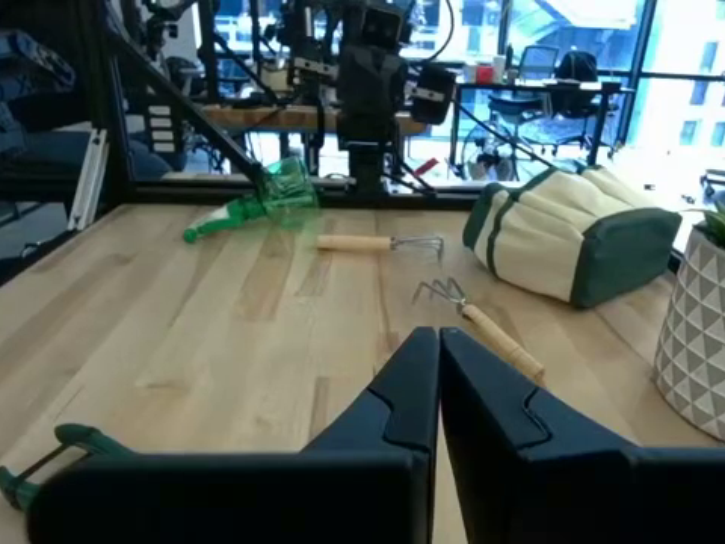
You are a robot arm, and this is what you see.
i need the depth for the spot at (x=458, y=352)
(in cm) Roughly is fine. Answer: approximately 9 centimeters
Can you see whether the spot at (x=23, y=488) or the spot at (x=385, y=135) is farther from the camera? Answer: the spot at (x=385, y=135)
Which sits further from the lens, the spot at (x=473, y=372) or the spot at (x=95, y=138)? Answer: the spot at (x=95, y=138)
From the camera, how far is the spot at (x=92, y=201), in cm? Roughly is fine. Answer: approximately 67 centimeters
